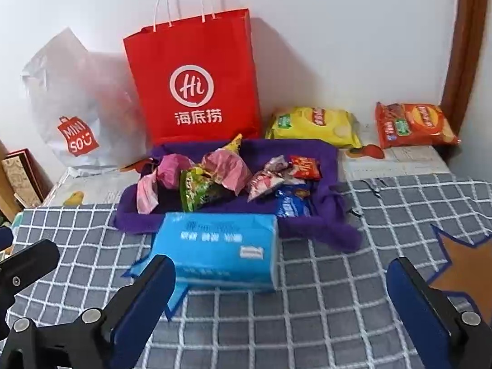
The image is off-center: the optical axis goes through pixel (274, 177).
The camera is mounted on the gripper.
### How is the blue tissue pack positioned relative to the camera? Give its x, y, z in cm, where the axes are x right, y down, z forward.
(-6.7, 7.9, 30.7)

